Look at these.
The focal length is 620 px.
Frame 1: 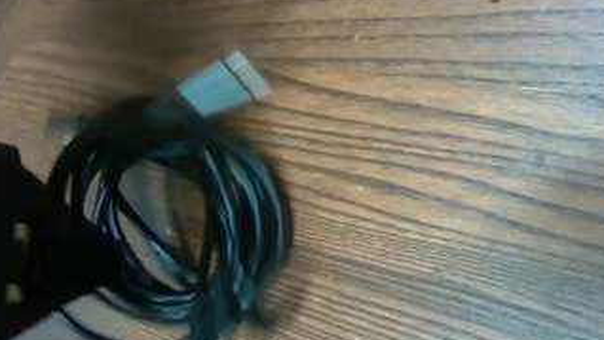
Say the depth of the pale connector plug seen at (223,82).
Maybe 26.8 cm.
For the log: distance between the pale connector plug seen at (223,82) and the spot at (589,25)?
I'd say 14.5 cm.
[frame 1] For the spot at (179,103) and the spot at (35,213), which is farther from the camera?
The spot at (179,103).
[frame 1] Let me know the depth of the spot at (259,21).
25.4 cm from the camera.
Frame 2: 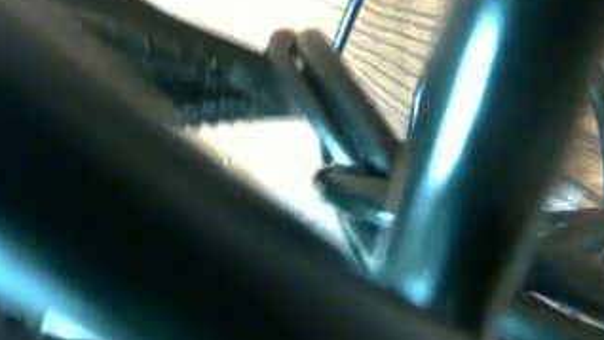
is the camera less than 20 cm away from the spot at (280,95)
yes
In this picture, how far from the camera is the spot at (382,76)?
The camera is 23.0 cm from the spot at (382,76).
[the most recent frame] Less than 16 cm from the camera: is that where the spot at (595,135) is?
yes
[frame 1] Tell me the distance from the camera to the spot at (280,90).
The depth is 25.3 cm.
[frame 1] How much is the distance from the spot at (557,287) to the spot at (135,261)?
It's about 19.0 cm.
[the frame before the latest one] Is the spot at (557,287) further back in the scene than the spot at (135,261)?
no
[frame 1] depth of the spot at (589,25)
The camera is 18.5 cm from the spot at (589,25).
